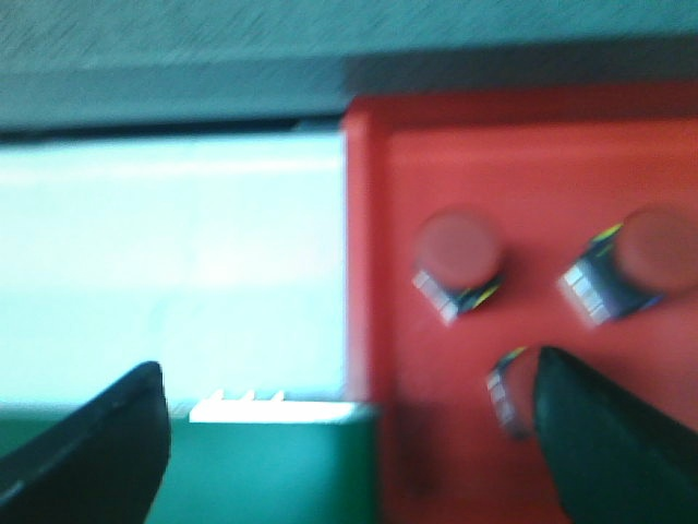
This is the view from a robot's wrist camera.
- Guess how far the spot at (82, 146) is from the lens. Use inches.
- 14.2 inches
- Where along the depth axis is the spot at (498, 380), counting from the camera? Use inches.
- 10.4 inches
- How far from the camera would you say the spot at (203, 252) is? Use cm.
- 32.7 centimetres
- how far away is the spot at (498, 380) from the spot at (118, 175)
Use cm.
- 26.4 centimetres
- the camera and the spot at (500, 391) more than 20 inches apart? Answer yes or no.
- no
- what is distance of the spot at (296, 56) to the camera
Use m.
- 0.252 metres
